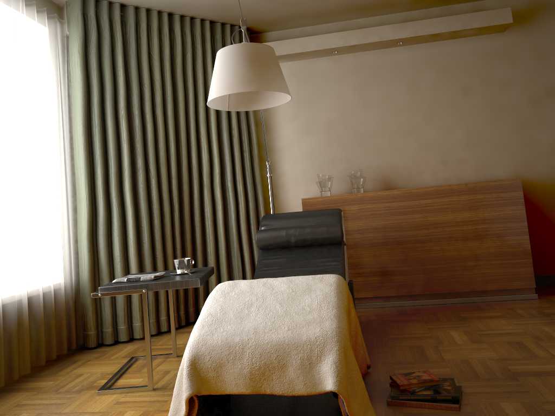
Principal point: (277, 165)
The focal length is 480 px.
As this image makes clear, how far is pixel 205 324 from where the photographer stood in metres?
1.90

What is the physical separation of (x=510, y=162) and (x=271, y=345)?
310cm

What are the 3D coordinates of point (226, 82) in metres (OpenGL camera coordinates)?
(-0.25, 0.41, -2.37)

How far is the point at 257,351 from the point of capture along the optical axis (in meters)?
1.75

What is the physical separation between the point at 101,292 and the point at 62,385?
0.60 meters

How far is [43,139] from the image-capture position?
3.05m

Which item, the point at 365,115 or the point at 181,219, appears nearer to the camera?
the point at 181,219

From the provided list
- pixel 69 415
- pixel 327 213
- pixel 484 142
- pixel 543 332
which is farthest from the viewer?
pixel 484 142

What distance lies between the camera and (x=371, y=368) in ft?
7.86

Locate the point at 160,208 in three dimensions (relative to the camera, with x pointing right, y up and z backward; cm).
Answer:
(-89, -33, -366)

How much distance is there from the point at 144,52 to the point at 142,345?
2131 millimetres

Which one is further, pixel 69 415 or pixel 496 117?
pixel 496 117

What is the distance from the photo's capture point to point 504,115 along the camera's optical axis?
408cm

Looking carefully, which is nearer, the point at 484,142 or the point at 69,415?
the point at 69,415

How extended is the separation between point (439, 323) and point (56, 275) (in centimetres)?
249

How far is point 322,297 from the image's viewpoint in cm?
196

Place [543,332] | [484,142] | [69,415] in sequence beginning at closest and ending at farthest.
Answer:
[69,415] < [543,332] < [484,142]

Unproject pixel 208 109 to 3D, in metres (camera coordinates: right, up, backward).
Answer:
(-0.57, 0.46, -4.00)

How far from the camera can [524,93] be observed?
406 centimetres

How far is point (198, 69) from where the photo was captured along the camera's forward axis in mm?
3967

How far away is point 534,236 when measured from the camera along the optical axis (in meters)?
3.96

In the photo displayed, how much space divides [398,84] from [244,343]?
3.06 meters

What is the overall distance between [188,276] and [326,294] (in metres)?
0.88
